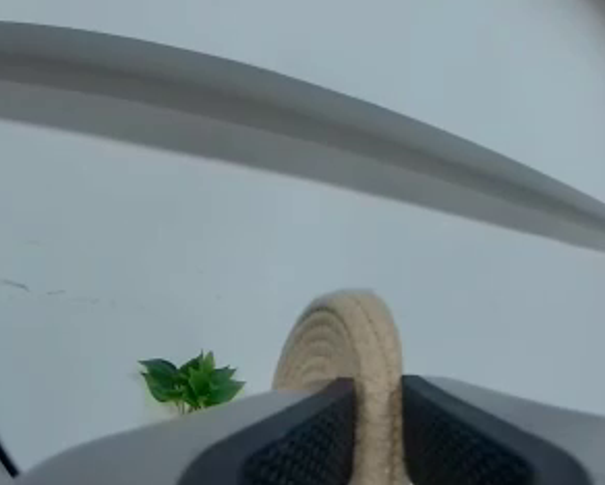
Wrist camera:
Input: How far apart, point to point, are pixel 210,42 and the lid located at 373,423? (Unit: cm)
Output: I get 68 centimeters.
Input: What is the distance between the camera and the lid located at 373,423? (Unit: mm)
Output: Close to 107 millimeters.
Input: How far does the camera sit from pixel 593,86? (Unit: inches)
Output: I'd estimate 37 inches.
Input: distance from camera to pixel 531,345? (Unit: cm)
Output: Roughly 93 centimeters.
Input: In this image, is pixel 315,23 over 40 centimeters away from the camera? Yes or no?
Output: yes
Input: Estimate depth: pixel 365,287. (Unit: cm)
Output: That's 79 centimeters.
